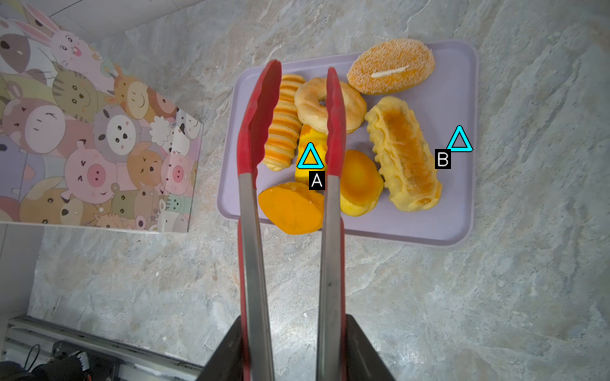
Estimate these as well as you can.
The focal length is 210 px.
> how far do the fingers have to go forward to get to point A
0.248 metres
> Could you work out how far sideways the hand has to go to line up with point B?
Right: 0.223 metres
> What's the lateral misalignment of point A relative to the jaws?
Right: 0.027 metres
